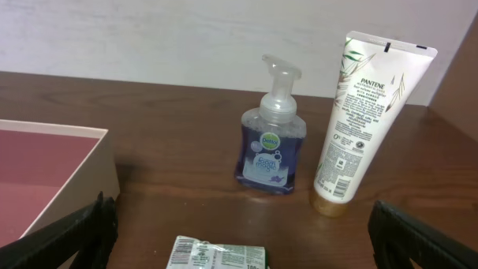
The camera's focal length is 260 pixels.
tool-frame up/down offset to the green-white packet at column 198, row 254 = 0.122 m down
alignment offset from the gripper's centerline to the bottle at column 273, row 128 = 0.034 m to the right, then 0.051 m down
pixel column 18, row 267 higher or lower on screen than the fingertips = lower
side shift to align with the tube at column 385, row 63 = 0.129 m to the right
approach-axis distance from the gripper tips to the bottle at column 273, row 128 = 0.189 m
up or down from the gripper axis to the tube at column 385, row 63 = up
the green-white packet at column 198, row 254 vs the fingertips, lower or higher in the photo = lower
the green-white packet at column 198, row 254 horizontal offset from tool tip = 0.038 m to the left
